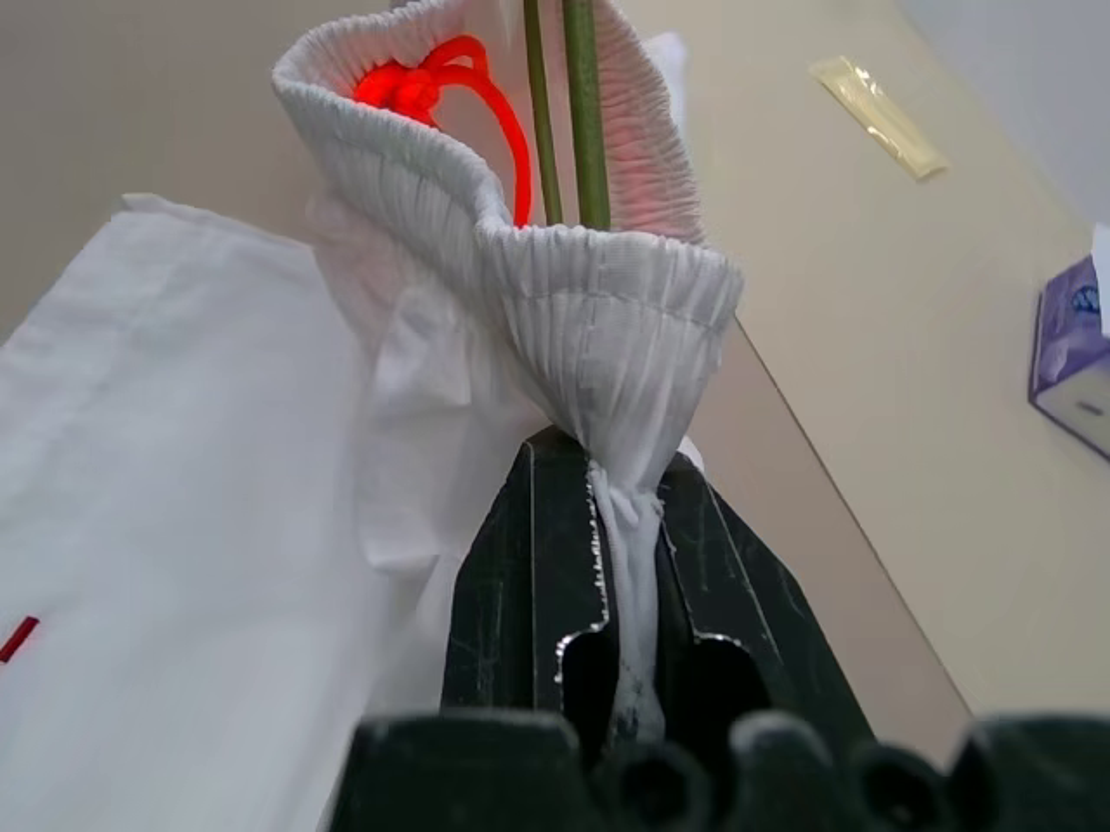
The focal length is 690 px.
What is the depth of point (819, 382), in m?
0.365
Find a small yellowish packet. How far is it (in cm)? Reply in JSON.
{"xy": [880, 117], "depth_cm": 55.2}
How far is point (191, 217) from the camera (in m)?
0.267
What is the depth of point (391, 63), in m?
0.136
